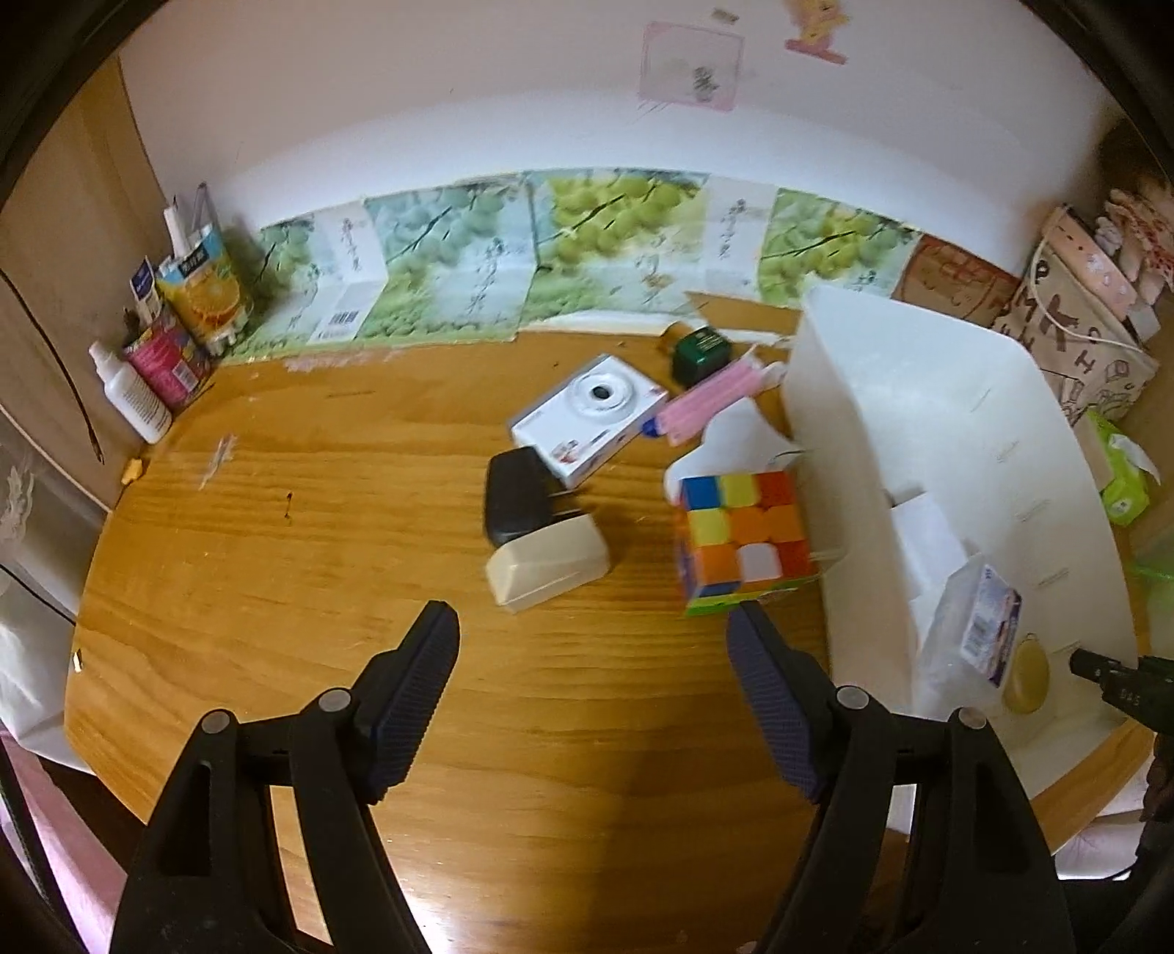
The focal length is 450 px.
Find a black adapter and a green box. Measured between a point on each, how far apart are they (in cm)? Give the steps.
Black adapter: at (514, 492), depth ≈ 24.3 cm
Green box: at (701, 353), depth ≈ 27.6 cm
Gap in the image plane ≈ 14.5 cm
Depth gap = 27.6 - 24.3 = 3.3 cm
Total distance = √(gap in the image plane² + depth gap²) = √(14.5² + 3.3²) = 14.9 cm
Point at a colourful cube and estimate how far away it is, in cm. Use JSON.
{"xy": [745, 536], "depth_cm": 19.2}
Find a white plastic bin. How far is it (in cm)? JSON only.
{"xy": [910, 412], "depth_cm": 29.9}
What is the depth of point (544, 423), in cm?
27.1
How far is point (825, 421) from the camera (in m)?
0.224
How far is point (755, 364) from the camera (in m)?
0.292
